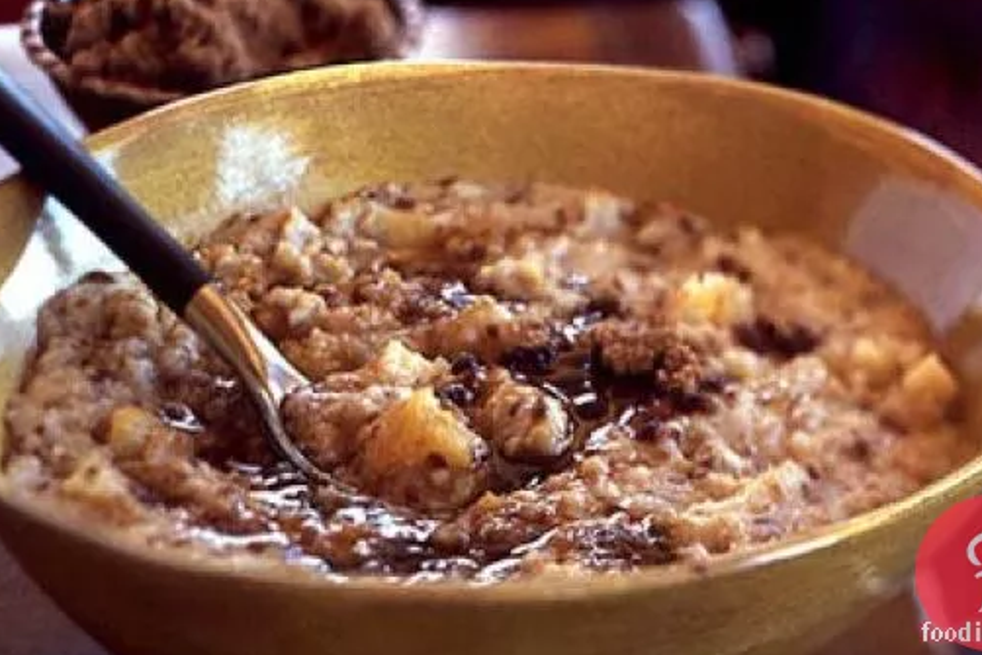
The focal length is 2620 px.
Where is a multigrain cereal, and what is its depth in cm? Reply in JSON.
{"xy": [490, 392], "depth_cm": 41.8}
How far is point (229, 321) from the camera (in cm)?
42.3
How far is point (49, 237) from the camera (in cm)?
43.4
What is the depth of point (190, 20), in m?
0.530
